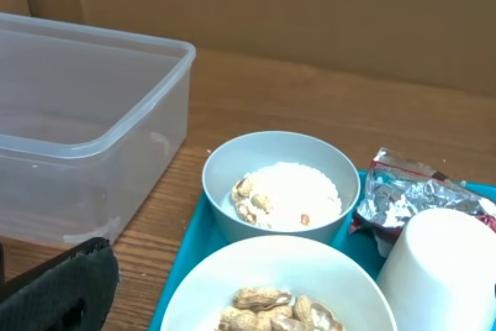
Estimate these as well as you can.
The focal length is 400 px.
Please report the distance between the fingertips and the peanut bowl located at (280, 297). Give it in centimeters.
around 17.3 cm

